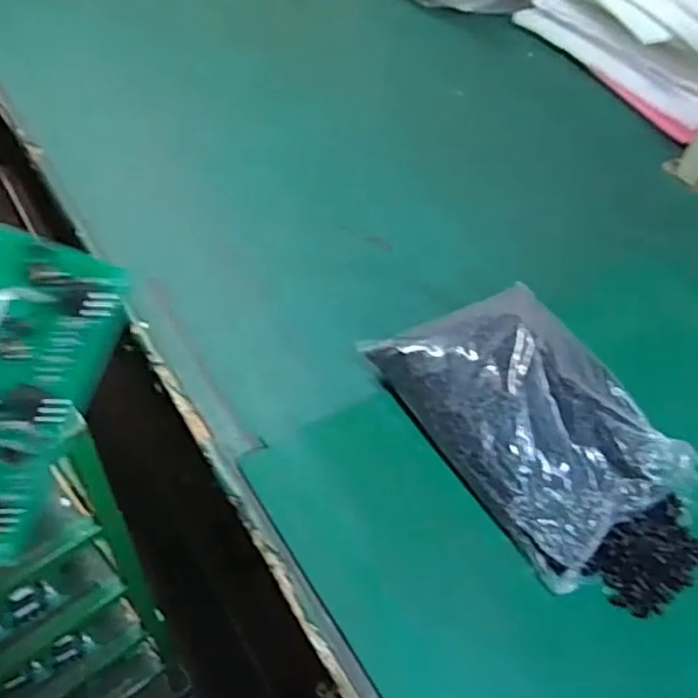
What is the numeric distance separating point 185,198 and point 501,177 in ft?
1.65

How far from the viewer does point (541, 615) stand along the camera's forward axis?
0.55 m

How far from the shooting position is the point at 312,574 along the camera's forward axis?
0.55 m

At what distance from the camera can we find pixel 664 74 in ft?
3.68

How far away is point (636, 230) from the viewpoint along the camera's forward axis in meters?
1.15

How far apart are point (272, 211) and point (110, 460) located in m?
0.53

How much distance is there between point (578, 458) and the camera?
62.0cm

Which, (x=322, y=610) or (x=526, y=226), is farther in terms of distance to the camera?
(x=526, y=226)

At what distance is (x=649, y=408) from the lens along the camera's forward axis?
3.736 ft

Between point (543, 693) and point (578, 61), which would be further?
point (578, 61)

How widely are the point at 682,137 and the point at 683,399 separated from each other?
1.278 ft

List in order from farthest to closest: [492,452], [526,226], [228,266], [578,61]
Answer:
[578,61] → [526,226] → [228,266] → [492,452]

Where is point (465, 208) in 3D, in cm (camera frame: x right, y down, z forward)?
(18.5, -21.8, 113.6)

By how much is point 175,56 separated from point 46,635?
1.04 metres

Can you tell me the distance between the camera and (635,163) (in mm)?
1169

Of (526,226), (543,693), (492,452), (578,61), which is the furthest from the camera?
(578,61)

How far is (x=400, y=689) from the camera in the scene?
0.49 meters

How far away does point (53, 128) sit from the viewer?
0.98 m

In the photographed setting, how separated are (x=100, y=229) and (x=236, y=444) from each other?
0.46m

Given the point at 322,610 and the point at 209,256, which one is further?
the point at 209,256

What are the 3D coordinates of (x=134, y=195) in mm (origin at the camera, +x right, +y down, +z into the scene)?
(-318, -216, 1003)

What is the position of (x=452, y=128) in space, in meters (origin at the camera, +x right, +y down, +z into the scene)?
(0.167, -0.355, 1.179)

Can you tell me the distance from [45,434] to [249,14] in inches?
47.67
